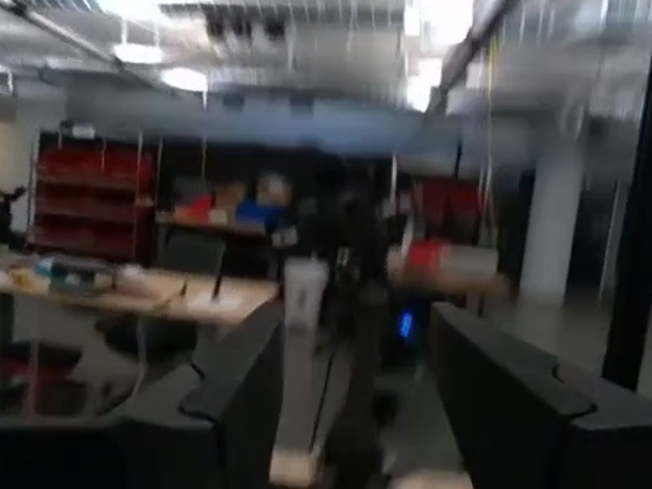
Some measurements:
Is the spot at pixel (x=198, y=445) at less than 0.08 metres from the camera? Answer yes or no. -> yes
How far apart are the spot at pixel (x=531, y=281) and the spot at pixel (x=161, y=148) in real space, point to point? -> 3.36 metres
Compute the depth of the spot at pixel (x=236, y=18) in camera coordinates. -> 3.26 metres
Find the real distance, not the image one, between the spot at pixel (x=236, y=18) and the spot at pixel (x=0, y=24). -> 1.83 metres
